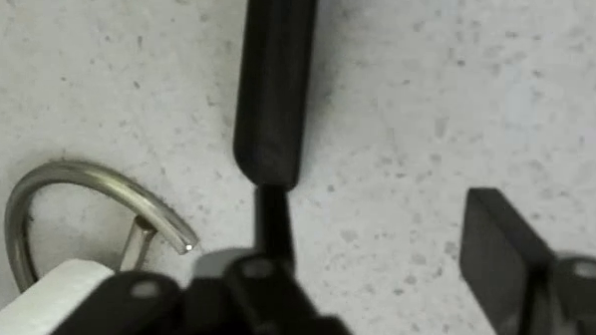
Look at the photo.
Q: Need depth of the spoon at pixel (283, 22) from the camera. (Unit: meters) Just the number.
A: 0.192
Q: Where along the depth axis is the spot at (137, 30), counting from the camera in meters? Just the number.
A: 0.243
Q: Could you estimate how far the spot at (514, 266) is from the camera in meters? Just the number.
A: 0.140
